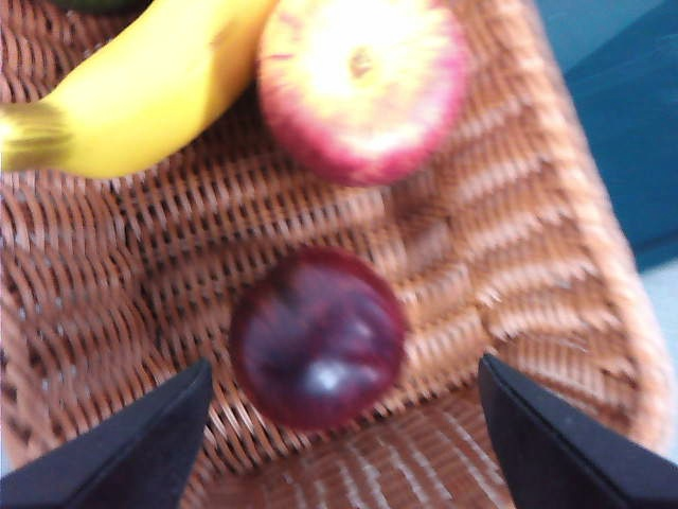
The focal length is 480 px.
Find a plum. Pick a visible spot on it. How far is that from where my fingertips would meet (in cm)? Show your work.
Where the fingertips would meet: pixel (350, 370), depth ≈ 12.3 cm
Plum: pixel (319, 337), depth ≈ 13.7 cm
Ahead = object depth − fingertip depth = 13.7 − 12.3 = 1.4 cm
Right of the fingertips ≈ -0.9 cm
Down from the fingertips ≈ -0.6 cm
Straight-line distance = √(ahead² + right² + down²) = √(1.4² + (-0.9)² + (-0.6)²) = 1.8 cm
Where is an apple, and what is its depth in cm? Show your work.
Position in the image: (362, 86)
Edge pixels: (260, 92), (465, 92)
Apparent size = 465 − 260 = 205 px
Actual size ≈ 6.4 cm
Depth = focal length × actual size / apparent size = 480 × 6.4 / 205 = 15.0 cm
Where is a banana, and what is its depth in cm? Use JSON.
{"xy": [139, 95], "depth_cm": 14.6}
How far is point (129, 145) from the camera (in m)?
0.149
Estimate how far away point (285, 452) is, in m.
0.194
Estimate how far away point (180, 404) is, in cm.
10.2
